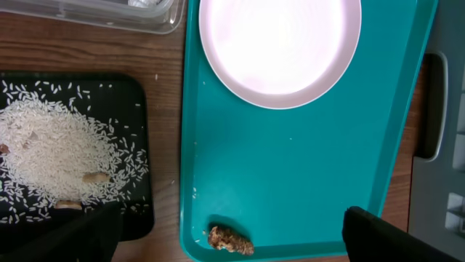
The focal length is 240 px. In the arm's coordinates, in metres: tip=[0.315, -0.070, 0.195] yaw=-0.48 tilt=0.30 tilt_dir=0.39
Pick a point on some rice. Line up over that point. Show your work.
Rice: pixel (54, 157)
Spot straight below the gripper: (200, 121)
Gap right in the image ≈ -0.163 m
Gap up in the image ≈ -0.035 m
Image right, in the arm's axes = (cos(yaw), sin(yaw)) = (cos(-0.48), sin(-0.48)) = (0.887, -0.462)
Image up, in the arm's axes = (-sin(yaw), cos(yaw)) = (0.462, 0.887)
Move = gap right · image right + gap up · image up = -0.163 · (0.887, -0.462) + (-0.035) · (0.462, 0.887) = (-0.161, 0.044) m
Goal = tip + move = (0.315, -0.070) + (-0.161, 0.044) = (0.154, -0.026) m
Distance to move = √((-0.161)² + 0.044²) = 0.167 m
Lined up before moving (within 0.02 m)? 0.167 ≥ 0.02, so no
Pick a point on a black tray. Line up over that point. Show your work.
Black tray: pixel (138, 94)
Spot straight below the gripper: (200, 121)
Gap right in the image ≈ -0.069 m
Gap up in the image ≈ 0.033 m
Image right, in the arm's axes = (cos(yaw), sin(yaw)) = (cos(-0.48), sin(-0.48)) = (0.887, -0.462)
Image up, in the arm's axes = (-sin(yaw), cos(yaw)) = (0.462, 0.887)
Move = gap right · image right + gap up · image up = -0.069 · (0.887, -0.462) + 0.033 · (0.462, 0.887) = (-0.046, 0.061) m
Goal = tip + move = (0.315, -0.070) + (-0.046, 0.061) = (0.269, -0.009) m
Distance to move = √((-0.046)² + 0.061²) = 0.076 m
Lined up before moving (within 0.02 m)? 0.076 ≥ 0.02, so no
